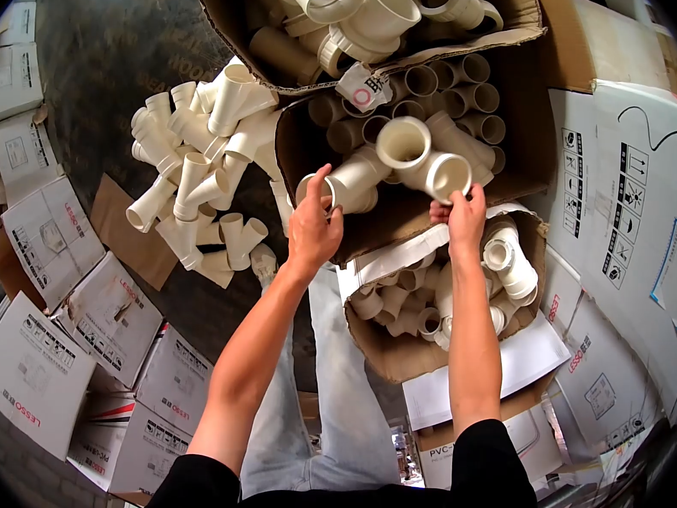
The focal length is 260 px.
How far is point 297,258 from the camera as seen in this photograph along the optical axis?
0.39m

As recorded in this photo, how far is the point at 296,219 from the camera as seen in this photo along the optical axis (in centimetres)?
39.5

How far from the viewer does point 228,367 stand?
11.88 inches

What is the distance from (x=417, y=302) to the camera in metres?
0.79

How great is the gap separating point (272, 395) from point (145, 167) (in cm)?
85.5

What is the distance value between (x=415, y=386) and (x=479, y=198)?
563 millimetres

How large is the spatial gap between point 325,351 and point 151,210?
63.7 cm

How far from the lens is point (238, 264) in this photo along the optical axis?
89.0 centimetres

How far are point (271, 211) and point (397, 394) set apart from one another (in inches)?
28.62

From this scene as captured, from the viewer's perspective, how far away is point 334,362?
53.6cm

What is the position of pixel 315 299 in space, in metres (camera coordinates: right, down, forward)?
(-0.066, 0.129, 0.744)

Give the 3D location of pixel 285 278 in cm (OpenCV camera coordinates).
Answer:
(-7.8, 3.7, 37.8)

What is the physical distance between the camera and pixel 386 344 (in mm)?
812

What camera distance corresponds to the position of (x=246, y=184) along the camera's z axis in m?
0.79

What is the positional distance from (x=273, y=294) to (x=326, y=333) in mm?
287

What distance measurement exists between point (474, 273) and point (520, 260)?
0.20 m

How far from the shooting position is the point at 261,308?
35.6 centimetres

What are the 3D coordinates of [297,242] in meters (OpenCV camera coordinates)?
(-0.062, -0.017, 0.394)
